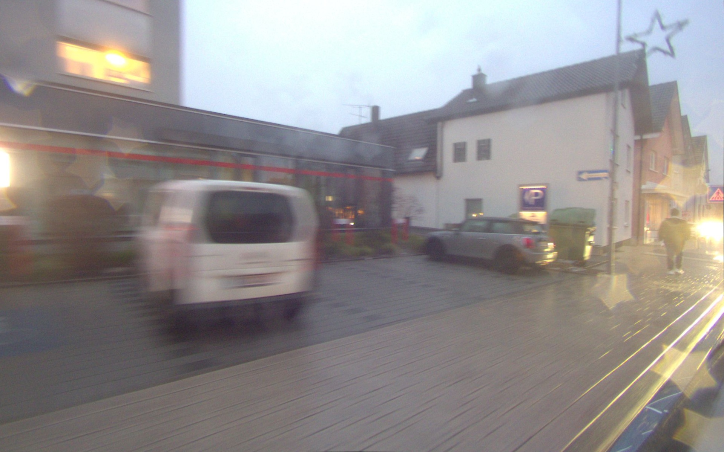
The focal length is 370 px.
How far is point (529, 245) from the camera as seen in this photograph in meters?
9.44

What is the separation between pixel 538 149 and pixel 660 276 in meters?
7.86

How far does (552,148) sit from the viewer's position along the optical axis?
16.0 meters

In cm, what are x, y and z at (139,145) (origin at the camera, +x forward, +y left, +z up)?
(1039, 604, 205)

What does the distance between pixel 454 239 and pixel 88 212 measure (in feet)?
29.4

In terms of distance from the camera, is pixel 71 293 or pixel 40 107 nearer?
pixel 71 293

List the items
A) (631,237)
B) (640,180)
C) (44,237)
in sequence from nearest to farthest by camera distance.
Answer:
(44,237), (631,237), (640,180)

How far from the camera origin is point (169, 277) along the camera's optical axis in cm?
382

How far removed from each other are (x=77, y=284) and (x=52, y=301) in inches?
16.9

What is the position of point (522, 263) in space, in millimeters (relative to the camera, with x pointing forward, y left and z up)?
(9424, -4147, -1003)

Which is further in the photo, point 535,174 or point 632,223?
point 632,223

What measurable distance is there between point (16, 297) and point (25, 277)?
1.22 meters

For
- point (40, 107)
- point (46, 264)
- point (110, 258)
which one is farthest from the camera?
point (40, 107)

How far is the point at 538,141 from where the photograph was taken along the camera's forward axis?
16.3 m

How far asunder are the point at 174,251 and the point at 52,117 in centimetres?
789

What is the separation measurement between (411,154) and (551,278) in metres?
13.7

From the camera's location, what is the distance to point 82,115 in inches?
367

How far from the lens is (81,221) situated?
23.8 ft

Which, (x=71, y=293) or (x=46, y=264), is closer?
(x=71, y=293)

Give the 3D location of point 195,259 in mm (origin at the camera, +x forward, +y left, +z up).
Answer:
(4007, 1735, -389)

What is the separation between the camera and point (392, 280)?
26.0 feet

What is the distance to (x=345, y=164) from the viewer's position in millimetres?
15020

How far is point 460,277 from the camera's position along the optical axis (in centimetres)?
868
